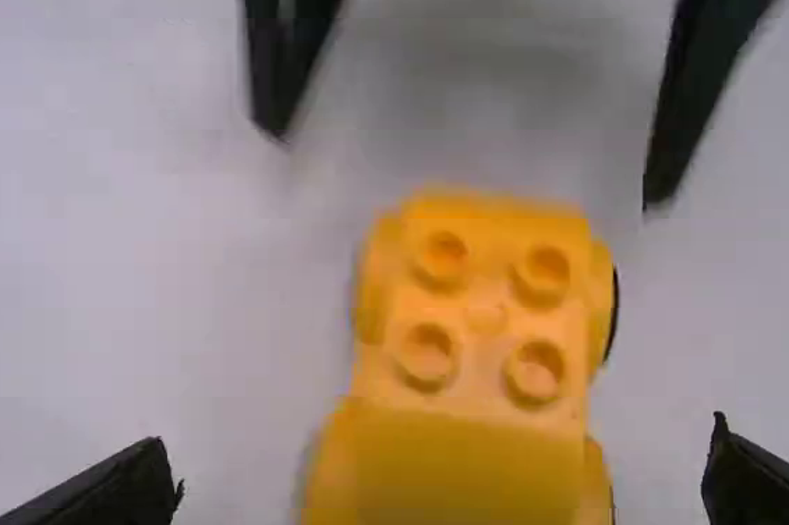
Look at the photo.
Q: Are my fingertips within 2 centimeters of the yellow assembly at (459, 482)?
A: Yep
